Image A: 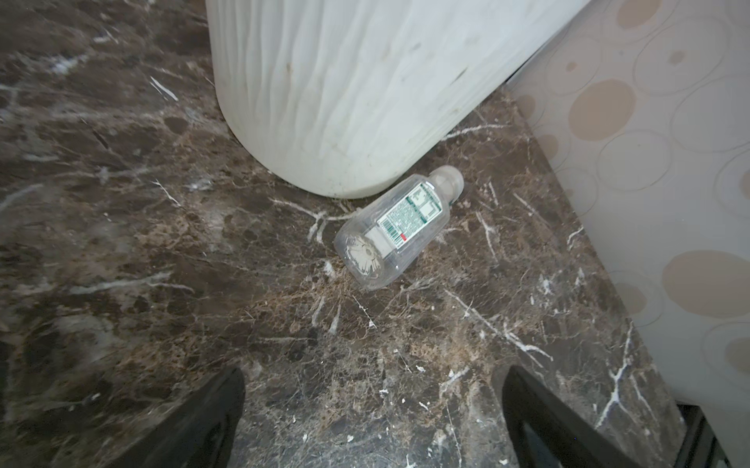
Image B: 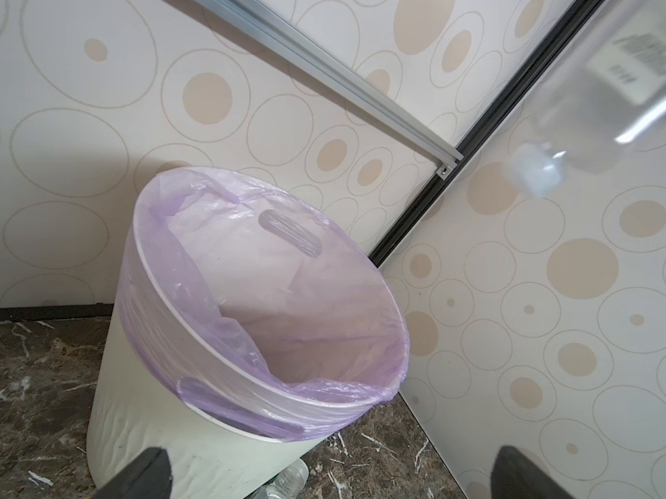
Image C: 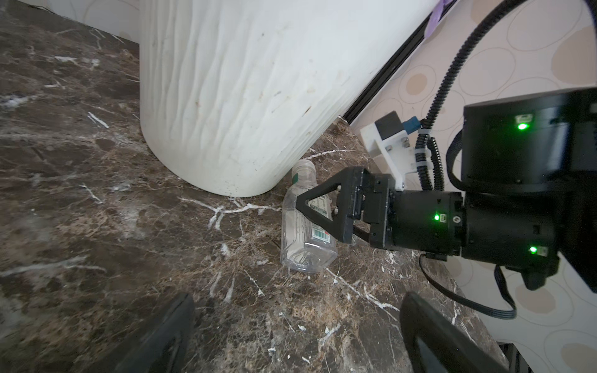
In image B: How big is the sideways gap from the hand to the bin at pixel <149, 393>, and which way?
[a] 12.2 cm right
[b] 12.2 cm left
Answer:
[b] 12.2 cm left
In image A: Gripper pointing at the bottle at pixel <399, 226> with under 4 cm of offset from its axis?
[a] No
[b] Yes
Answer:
[b] Yes
